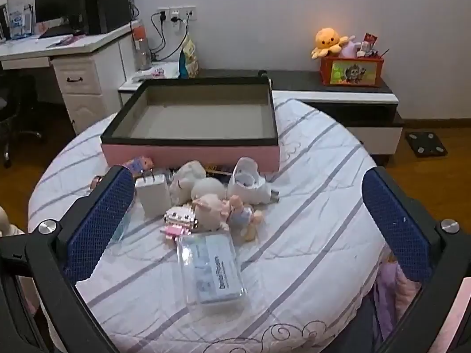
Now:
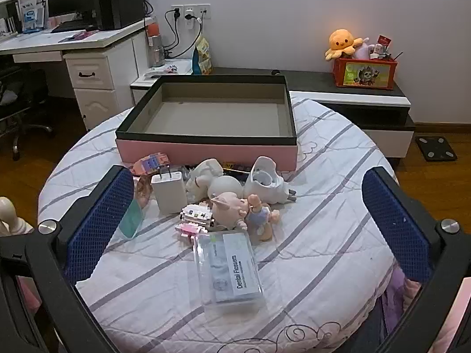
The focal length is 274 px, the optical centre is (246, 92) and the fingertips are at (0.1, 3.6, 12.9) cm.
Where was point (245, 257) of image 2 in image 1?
[227, 258]
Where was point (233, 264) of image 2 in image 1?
[215, 264]
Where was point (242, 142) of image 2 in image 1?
[225, 144]
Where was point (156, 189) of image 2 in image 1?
[140, 192]
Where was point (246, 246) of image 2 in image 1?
[228, 247]
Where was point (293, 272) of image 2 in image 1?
[276, 272]
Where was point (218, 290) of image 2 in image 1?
[201, 291]
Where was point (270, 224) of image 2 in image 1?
[253, 224]
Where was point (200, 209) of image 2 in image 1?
[183, 211]
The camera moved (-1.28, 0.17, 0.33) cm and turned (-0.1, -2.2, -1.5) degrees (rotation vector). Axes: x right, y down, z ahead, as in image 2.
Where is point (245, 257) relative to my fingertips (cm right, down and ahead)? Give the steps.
Match in image 1: (227, 258)
Lens distortion: too large to triangulate
Estimated depth: about 23.5 cm
Right of the camera: about -0.1 cm
Down from the camera: about 16.3 cm
Offset = (right, down, depth) - fingertips = (-0.1, 16.3, 23.5) - (0.1, 3.6, 12.9) = (-0.2, 12.7, 10.6) cm
Is that point where the fingertips would close? no
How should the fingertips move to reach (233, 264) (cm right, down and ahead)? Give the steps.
Match in image 1: (215, 264)
Lens distortion: too large to triangulate
Estimated depth: about 22.9 cm
Right of the camera: about -1.3 cm
Down from the camera: about 16.8 cm
Offset = (right, down, depth) - fingertips = (-1.3, 16.8, 22.9) - (0.1, 3.6, 12.9) = (-1.4, 13.2, 10.0) cm
Is that point where the fingertips would close? no
